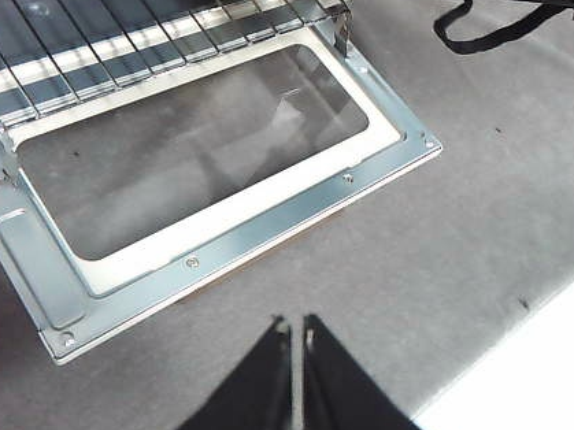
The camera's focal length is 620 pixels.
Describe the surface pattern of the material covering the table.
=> It is a mottled grey with soft, uneven lighter and darker patches and a few small dark specks.
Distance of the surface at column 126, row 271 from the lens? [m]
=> Close to 0.340 m.
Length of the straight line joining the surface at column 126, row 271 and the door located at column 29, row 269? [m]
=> Close to 0.048 m.
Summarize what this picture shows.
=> An open toaster-oven-style door with a glass window and a wire rack above it lies over a grey surface, with a black strap or cord at the upper right and dark gripper fingers at the bottom.
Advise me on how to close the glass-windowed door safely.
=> Lift it gently by its free outer edge and swing it up slowly, keeping clear of the hinges and the wire rack.
